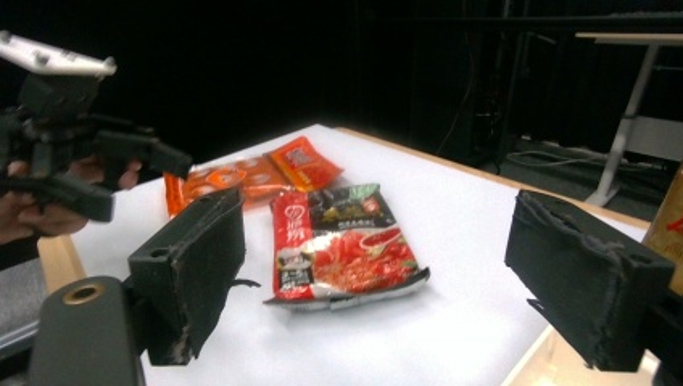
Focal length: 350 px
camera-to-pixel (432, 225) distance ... 43.8 centimetres.
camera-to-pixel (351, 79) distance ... 165.4 centimetres.
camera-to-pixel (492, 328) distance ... 30.1 centimetres.
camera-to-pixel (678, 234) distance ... 24.0 centimetres.
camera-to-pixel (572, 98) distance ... 191.6 centimetres.
